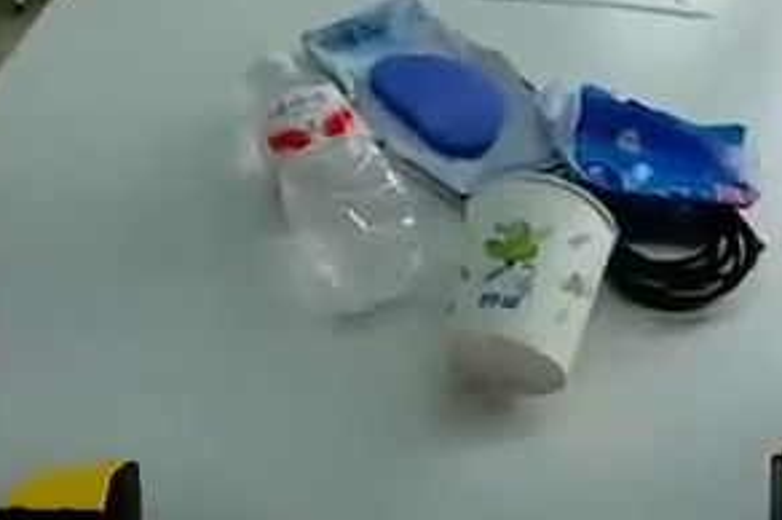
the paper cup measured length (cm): 9.6
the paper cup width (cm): 6.0
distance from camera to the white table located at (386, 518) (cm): 20.3
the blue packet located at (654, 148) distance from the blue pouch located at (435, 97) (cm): 14.8
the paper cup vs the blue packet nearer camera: paper cup
